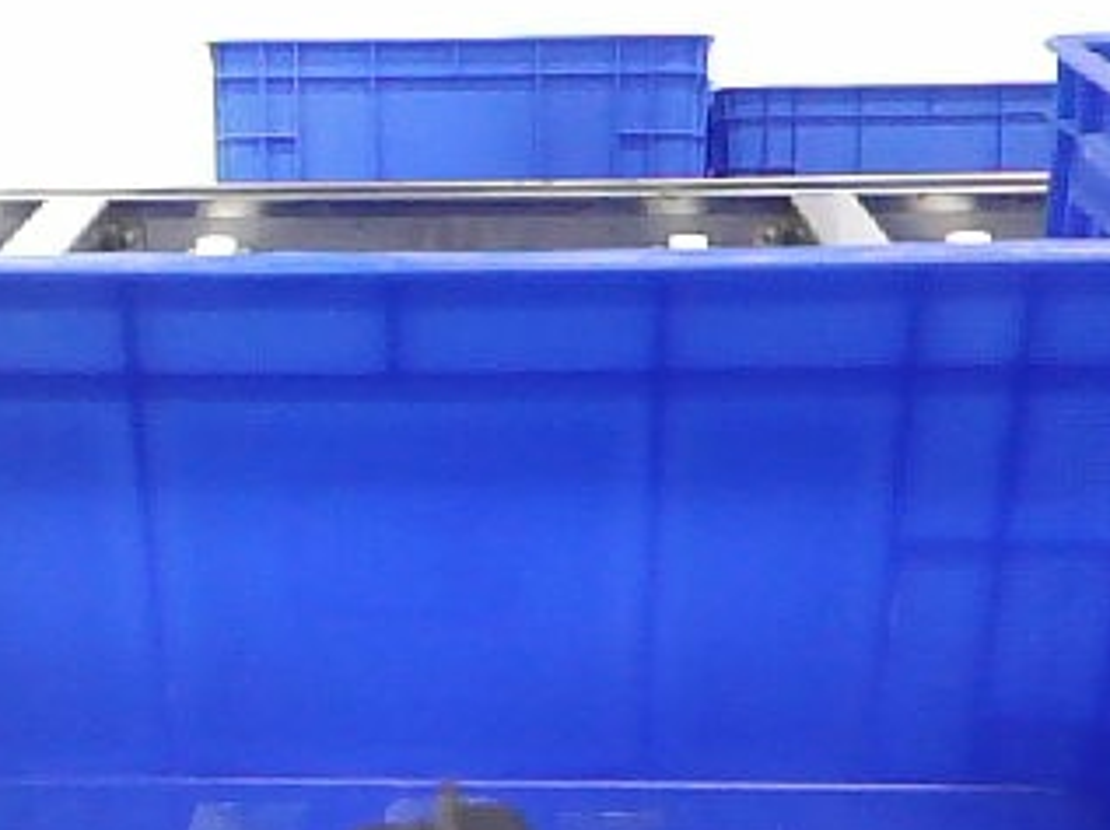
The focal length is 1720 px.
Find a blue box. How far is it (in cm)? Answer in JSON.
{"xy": [540, 110], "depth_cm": 149.1}
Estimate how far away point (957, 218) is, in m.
1.109
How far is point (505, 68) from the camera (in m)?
1.485
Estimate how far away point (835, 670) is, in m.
0.486
